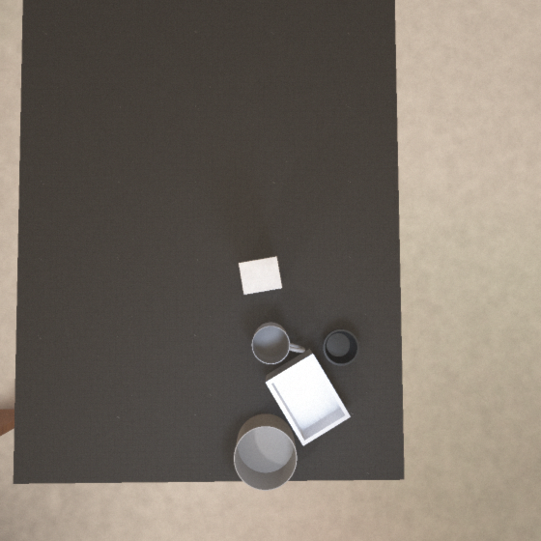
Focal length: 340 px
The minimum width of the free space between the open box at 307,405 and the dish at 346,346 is 23 millimetres.
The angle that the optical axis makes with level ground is 88°.
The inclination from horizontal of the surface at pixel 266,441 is 0°.
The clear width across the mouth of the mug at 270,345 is 86 millimetres.
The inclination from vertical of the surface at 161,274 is 90°.
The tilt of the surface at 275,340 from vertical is 90°.
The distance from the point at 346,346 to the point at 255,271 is 341 millimetres.
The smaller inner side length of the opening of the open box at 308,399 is 113 millimetres.
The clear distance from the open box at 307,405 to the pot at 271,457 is 15 millimetres.
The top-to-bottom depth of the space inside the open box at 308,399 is 54 millimetres.
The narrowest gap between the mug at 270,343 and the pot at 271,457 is 143 millimetres.
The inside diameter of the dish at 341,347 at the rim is 79 millimetres.
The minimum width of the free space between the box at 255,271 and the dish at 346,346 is 167 millimetres.
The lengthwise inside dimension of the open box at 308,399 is 154 millimetres.
